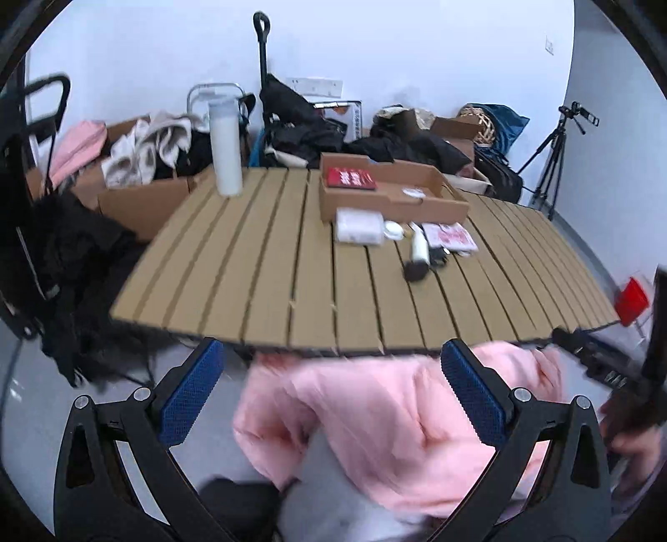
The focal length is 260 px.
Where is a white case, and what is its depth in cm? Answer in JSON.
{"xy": [359, 226], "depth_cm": 41.7}
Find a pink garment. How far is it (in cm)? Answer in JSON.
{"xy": [396, 425], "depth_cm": 19.2}
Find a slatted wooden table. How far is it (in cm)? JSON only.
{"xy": [259, 267], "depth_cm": 38.1}
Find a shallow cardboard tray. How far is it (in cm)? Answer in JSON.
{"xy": [434, 200], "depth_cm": 44.4}
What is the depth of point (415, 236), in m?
0.439
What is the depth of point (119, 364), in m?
0.621
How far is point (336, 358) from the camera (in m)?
0.290
